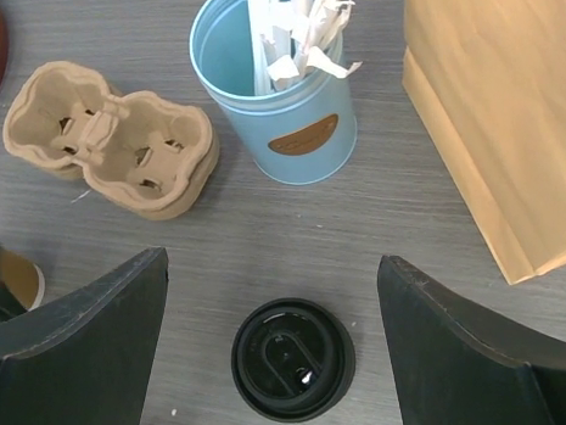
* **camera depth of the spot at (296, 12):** 26 centimetres
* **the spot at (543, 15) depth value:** 19 centimetres
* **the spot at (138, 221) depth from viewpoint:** 47 centimetres
